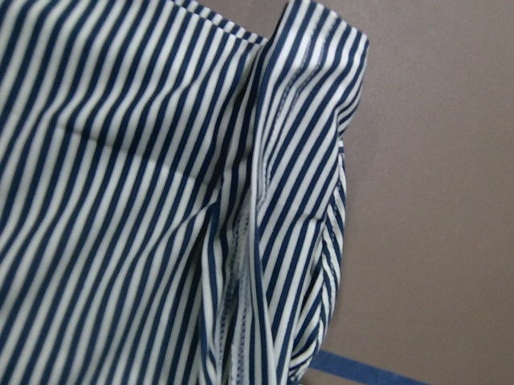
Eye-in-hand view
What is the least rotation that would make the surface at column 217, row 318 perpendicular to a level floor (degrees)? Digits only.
63
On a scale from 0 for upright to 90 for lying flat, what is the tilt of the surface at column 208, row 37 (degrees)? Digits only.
86
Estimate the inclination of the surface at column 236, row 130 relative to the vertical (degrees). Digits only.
57
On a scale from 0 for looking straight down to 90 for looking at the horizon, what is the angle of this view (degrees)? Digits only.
18
